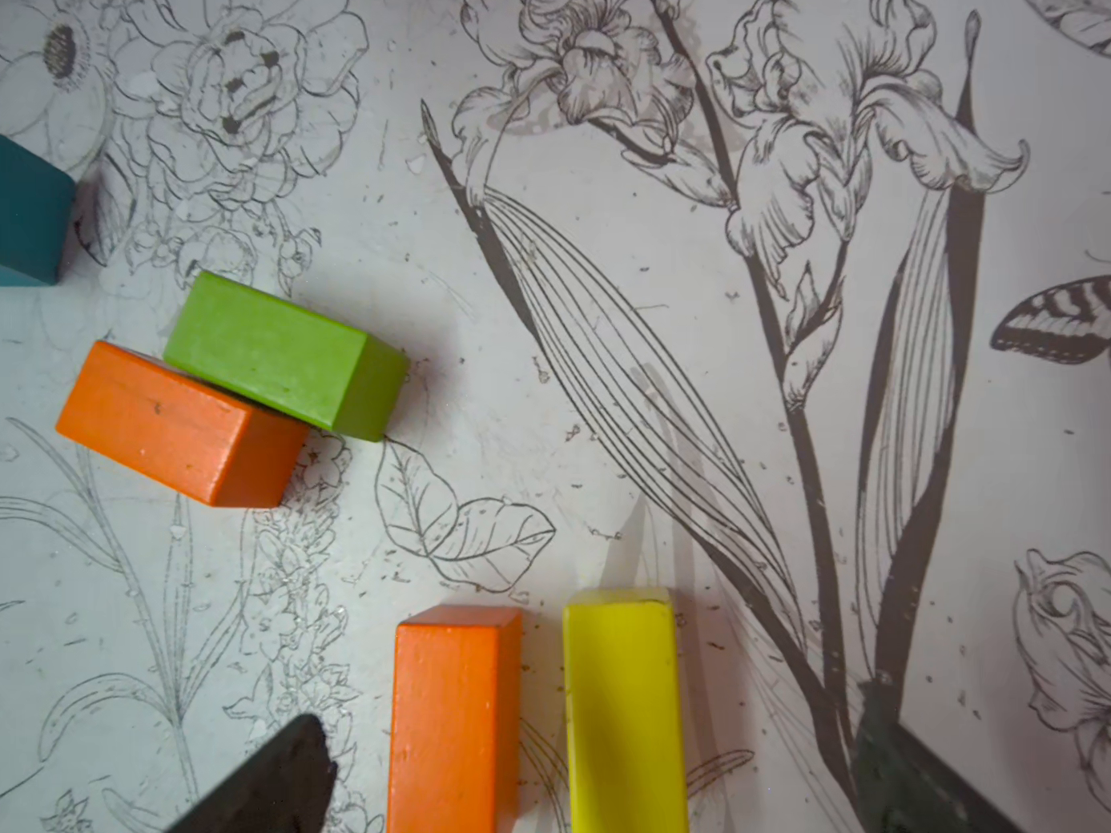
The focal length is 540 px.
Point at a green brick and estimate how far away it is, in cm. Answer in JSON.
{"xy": [250, 342], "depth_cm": 16.3}
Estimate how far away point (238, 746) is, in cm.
17.8
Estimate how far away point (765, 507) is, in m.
0.172
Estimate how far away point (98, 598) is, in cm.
18.9
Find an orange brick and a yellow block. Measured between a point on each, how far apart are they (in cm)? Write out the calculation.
Orange brick: pixel (452, 790), depth ≈ 14.2 cm
Yellow block: pixel (618, 625), depth ≈ 14.3 cm
Difference in the image plane ≈ 5.9 cm
Depth difference = 14.3 - 14.2 = 0.1 cm
Total distance = sqrt(difference in the image plane^2 + depth difference^2) = sqrt(5.9^2 + 0.1^2) = 5.9 cm
